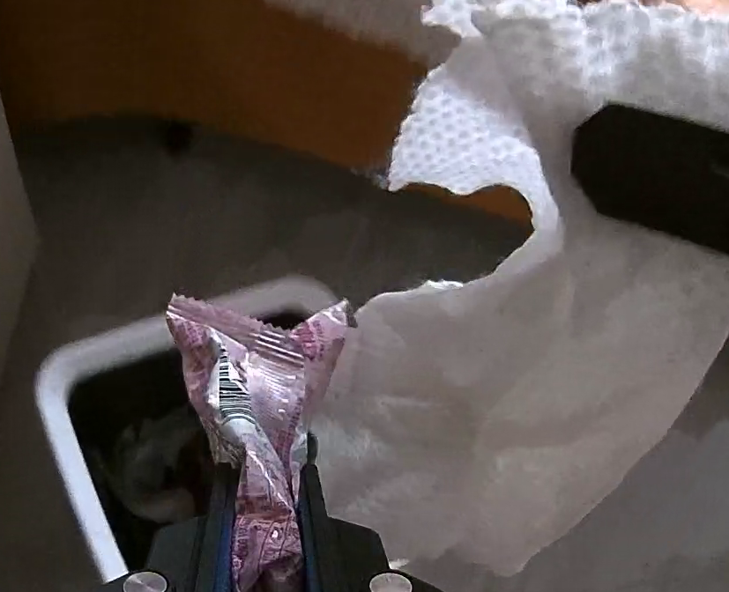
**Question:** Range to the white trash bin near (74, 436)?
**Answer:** 0.288 metres

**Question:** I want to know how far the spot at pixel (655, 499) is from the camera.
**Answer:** 0.852 metres

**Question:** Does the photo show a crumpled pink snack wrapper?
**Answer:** Yes

